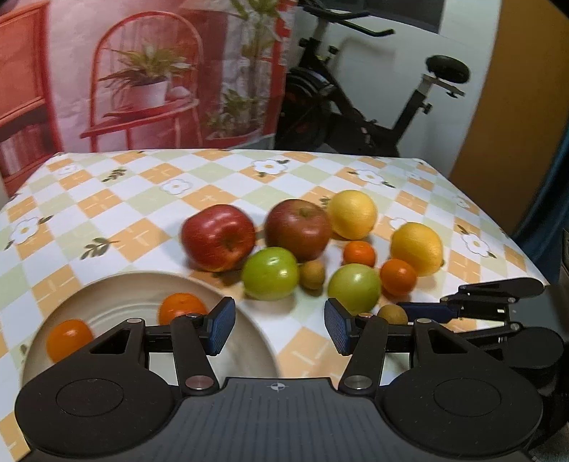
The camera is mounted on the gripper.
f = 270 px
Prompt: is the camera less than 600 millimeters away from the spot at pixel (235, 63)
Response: No

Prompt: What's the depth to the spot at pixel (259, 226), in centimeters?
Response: 31.5 centimeters

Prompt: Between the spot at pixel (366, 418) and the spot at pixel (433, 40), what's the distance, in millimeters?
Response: 1553 millimeters

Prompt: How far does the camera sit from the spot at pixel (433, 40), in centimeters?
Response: 95.5 centimeters

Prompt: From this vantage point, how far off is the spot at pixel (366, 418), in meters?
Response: 0.044 meters

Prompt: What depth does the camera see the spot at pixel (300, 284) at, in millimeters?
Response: 253 millimeters

